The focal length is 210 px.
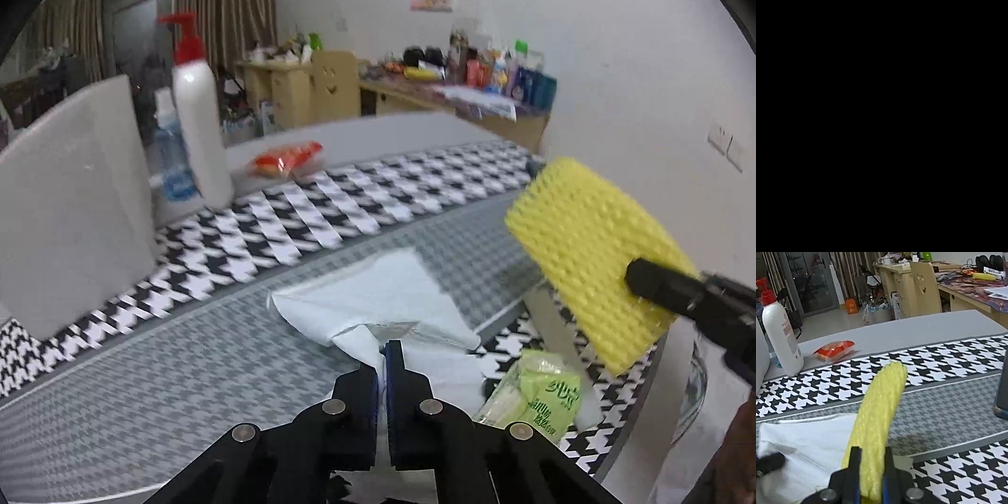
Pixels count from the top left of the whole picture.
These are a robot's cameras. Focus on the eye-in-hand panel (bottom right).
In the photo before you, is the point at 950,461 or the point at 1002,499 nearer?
the point at 1002,499

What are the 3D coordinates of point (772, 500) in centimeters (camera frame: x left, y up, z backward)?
(10.2, -11.3, -15.6)

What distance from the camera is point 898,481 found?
0.280ft

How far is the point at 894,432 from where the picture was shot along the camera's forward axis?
0.24 meters

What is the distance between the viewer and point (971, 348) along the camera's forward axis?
0.37 metres

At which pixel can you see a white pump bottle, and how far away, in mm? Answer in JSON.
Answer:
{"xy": [781, 335], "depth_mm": 350}

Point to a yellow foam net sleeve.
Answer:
[880, 408]

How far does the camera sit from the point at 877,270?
3029mm

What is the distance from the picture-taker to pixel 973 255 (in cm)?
138.8

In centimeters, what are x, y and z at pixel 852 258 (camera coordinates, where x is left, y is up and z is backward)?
(46.9, 205.4, -322.7)

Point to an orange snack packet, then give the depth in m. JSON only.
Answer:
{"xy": [835, 351], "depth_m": 0.397}

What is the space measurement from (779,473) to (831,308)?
4006 millimetres

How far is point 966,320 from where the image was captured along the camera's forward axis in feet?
1.59

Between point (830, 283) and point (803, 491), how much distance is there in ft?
13.03

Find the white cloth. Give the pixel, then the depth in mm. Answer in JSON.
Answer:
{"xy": [807, 443], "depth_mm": 212}

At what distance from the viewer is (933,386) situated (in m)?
0.30

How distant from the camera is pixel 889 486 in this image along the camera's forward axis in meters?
0.08

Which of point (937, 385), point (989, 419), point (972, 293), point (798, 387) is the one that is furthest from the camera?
point (972, 293)

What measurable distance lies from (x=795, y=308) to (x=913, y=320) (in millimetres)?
3720

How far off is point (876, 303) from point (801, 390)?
2.35 meters

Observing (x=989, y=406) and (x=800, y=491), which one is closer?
(x=800, y=491)
